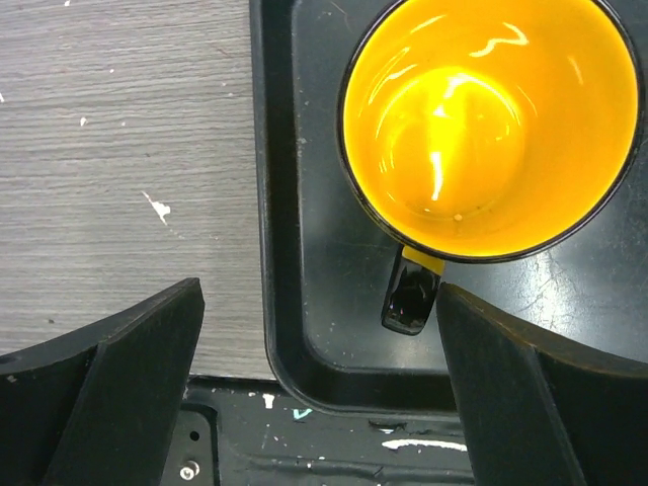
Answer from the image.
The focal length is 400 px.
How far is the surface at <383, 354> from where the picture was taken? 8.6 in
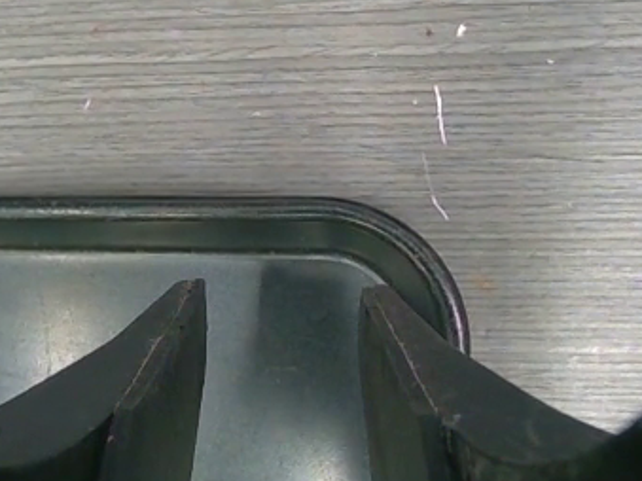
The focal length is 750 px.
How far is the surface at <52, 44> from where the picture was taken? 8.8 in
